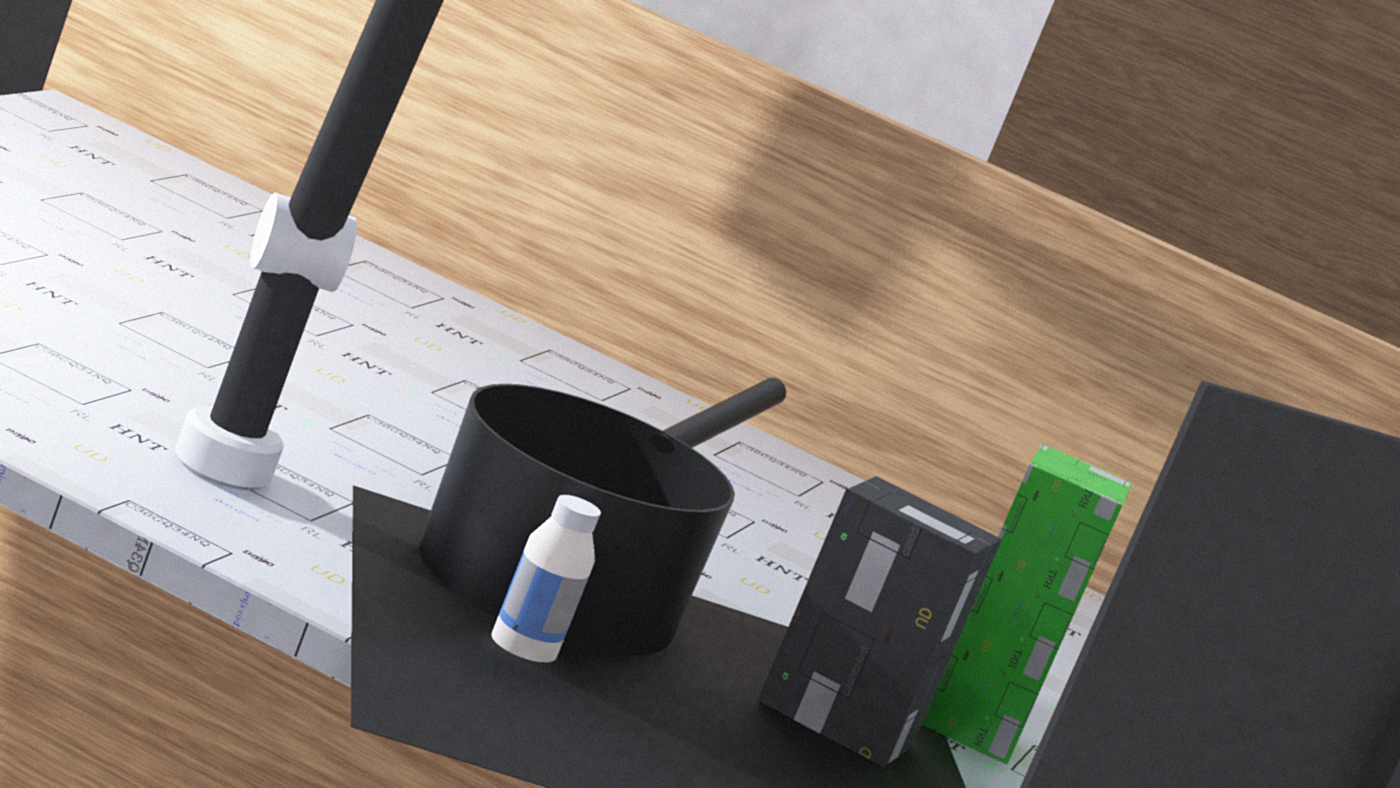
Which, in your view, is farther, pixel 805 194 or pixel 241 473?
pixel 805 194

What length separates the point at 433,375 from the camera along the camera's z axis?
2.739 metres

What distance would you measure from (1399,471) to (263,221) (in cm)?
80.1

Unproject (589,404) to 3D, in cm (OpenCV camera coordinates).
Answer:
(-8.1, 0.8, 242.0)

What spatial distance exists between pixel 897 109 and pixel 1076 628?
9.654 ft

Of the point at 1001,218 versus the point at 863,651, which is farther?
the point at 1001,218

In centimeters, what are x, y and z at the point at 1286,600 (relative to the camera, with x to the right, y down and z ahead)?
(36.1, 12.7, 203.0)

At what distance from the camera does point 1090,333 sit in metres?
2.843

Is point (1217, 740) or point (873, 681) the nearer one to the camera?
point (1217, 740)

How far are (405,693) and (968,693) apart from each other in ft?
1.566

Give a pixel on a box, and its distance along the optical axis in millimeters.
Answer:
[1026, 602], 2351 millimeters

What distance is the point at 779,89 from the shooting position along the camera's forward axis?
9.522ft

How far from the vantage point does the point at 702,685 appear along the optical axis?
2297 millimetres

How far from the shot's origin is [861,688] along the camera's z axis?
2.277 metres

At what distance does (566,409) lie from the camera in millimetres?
2418

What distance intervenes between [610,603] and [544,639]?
69 millimetres

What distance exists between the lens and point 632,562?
225.9 centimetres

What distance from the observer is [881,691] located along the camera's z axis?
89.45 inches

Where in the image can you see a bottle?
(548,582)
